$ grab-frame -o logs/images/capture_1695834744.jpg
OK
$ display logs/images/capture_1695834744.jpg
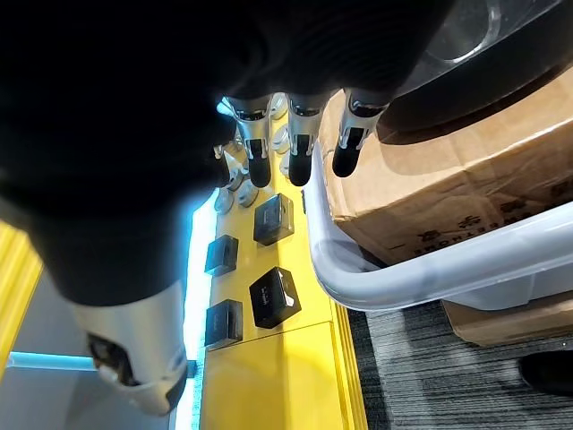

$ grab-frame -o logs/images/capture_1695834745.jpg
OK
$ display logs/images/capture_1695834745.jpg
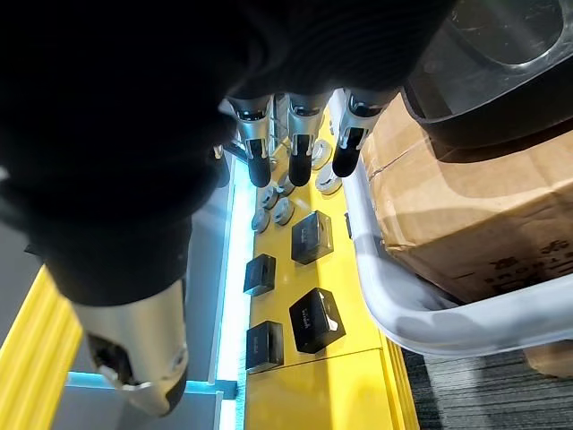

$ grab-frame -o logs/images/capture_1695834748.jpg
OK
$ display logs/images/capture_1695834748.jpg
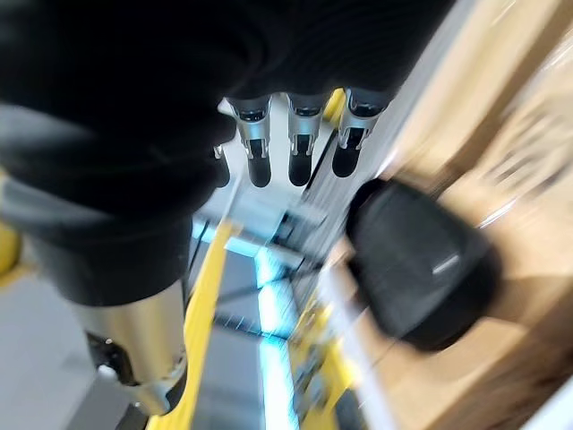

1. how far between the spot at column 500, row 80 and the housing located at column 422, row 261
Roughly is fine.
approx. 20 centimeters
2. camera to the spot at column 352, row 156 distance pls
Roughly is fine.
approx. 16 centimeters
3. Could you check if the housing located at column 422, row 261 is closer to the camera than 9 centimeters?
no
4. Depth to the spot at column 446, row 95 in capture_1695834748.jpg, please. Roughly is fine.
approx. 32 centimeters
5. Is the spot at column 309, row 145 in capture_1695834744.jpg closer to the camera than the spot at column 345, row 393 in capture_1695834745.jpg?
yes
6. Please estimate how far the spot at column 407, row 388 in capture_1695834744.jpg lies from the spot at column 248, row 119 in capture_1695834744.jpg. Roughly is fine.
approx. 76 centimeters
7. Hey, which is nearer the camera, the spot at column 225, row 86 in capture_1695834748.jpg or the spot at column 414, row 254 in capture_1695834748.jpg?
the spot at column 225, row 86 in capture_1695834748.jpg
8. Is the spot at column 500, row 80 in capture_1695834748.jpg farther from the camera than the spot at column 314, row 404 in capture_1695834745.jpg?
no
